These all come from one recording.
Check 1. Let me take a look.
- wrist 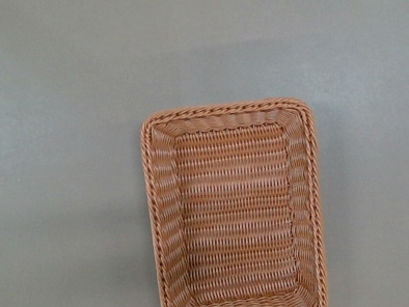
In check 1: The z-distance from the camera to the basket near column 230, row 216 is 24.6in.
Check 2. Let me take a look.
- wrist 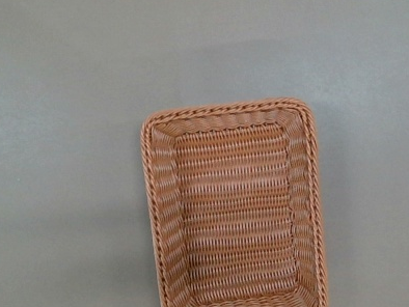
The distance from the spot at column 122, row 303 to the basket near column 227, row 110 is 14.1in.
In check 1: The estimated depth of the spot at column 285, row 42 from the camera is 23.8in.
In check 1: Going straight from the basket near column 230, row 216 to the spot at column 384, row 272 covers 10.3in.
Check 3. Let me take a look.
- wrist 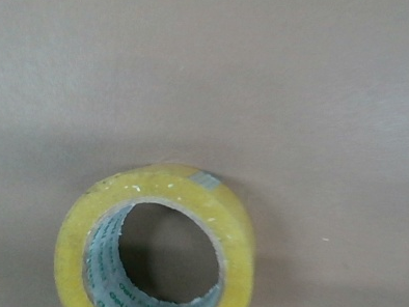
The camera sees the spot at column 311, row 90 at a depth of 9.6in.
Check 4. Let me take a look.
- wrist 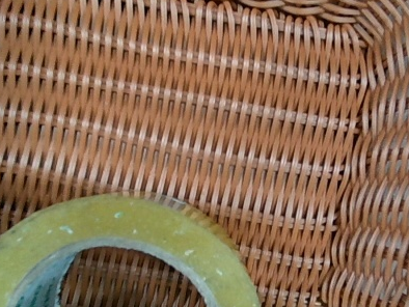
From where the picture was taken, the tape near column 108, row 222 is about 5.6in away.
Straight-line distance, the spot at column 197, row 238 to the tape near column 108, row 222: 1.2in.
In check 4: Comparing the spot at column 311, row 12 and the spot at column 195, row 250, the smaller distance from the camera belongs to the spot at column 195, row 250.
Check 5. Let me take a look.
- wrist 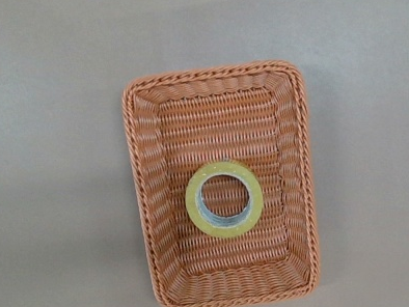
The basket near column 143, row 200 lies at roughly 22.4in from the camera.
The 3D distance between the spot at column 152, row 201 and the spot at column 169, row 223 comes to 2.2in.
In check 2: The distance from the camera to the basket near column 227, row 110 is 22.2in.
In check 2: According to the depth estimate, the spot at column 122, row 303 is 25.9in from the camera.
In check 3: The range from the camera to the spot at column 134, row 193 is 8.6in.
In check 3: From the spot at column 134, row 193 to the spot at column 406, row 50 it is 7.1in.
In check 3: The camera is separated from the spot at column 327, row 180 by 9.6in.
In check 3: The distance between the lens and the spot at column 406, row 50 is 9.2in.
